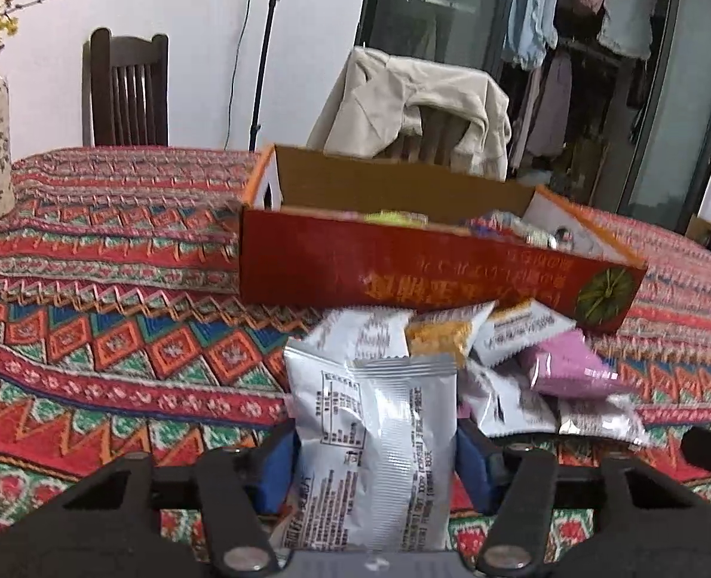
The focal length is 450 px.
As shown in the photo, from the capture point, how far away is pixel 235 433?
20.2cm

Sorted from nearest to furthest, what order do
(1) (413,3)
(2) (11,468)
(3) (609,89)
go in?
(2) (11,468), (1) (413,3), (3) (609,89)

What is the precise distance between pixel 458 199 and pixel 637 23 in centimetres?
312.8

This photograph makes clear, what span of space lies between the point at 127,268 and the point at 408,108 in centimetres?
107.8

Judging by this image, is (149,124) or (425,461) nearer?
(425,461)

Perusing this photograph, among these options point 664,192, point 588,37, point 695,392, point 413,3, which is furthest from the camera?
point 588,37

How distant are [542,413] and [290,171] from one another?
368 mm

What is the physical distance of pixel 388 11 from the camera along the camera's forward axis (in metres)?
1.804

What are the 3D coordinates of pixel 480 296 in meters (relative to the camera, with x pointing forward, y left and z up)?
(0.318, -0.091, -0.005)

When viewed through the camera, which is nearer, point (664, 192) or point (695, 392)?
point (695, 392)

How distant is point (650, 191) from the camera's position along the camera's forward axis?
2.335 m

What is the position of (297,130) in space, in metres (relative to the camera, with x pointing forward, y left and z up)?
(1.864, 0.255, 0.692)

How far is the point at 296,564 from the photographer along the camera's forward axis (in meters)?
0.056

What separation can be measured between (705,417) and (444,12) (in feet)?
7.095

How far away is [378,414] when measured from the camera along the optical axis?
0.126 metres

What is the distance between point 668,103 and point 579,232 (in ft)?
8.131

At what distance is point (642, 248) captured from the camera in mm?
653

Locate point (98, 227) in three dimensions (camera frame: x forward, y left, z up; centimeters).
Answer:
(38.2, 24.9, 6.3)

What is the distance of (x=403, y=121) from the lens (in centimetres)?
122.3

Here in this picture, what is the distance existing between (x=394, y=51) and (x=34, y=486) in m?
2.189

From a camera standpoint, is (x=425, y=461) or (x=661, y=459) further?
(x=661, y=459)

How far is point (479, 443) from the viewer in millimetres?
110

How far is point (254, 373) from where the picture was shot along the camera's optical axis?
243 millimetres
